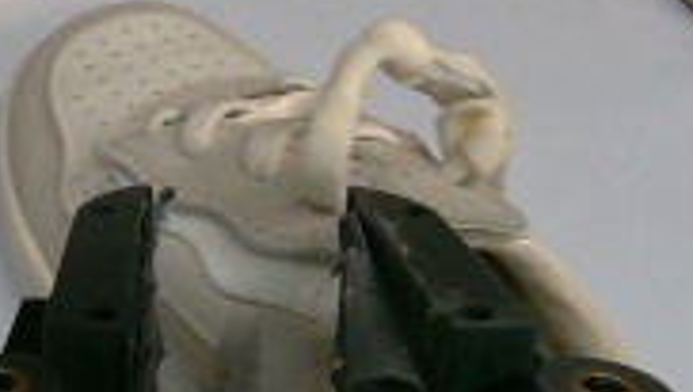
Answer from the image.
**Question:** From this vantage point, how far off is the sneaker at column 268, row 313? In inches, please. Answer in a sentence.
**Answer:** Relative to the camera, the sneaker at column 268, row 313 sits at a depth of 3.8 inches.

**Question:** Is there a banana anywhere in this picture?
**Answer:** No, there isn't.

**Question:** For the log: distance between the surface at column 154, row 207 and the sneaker at column 268, row 313? In inches, please. Answer in a sentence.
**Answer:** In the real scene, the surface at column 154, row 207 and the sneaker at column 268, row 313 are separated by 0.8 inches, point to point.

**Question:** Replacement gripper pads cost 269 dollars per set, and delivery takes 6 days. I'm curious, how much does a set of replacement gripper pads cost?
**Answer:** A set of replacement gripper pads costs 269 dollars.

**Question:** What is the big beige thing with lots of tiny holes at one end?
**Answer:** It is a sneaker.

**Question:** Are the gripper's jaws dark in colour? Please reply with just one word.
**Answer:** Yes

